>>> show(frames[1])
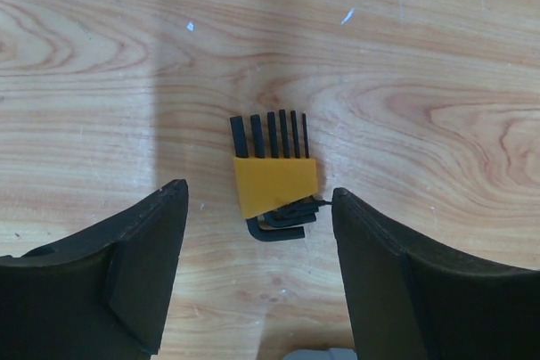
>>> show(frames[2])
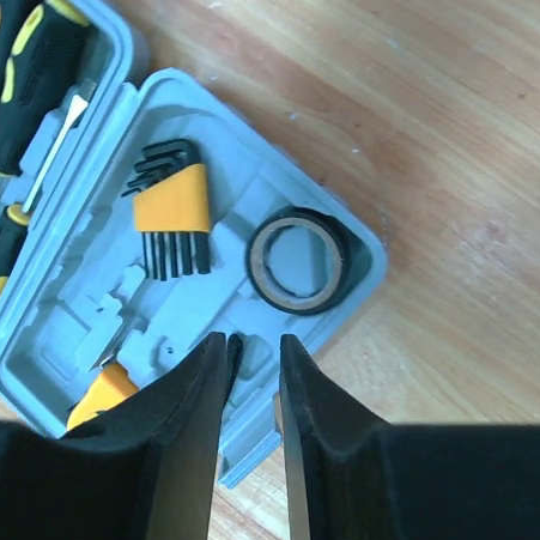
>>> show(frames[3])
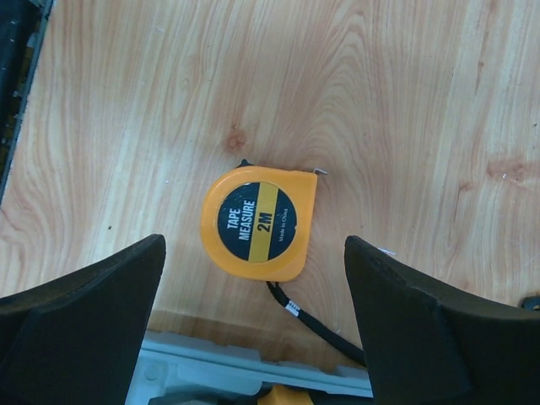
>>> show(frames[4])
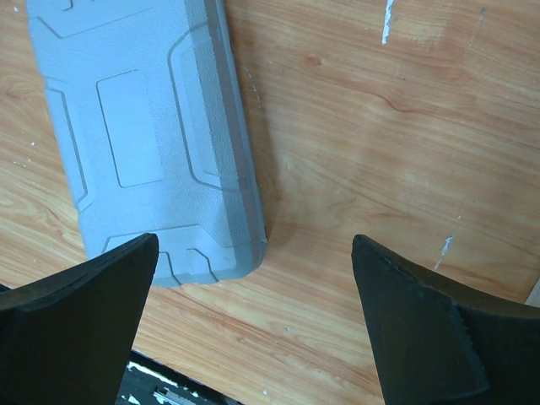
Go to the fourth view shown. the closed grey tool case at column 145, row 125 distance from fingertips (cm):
10
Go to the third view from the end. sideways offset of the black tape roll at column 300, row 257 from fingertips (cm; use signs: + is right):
2
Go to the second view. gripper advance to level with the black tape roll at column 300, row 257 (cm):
5
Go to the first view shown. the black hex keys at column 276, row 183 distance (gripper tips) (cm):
1
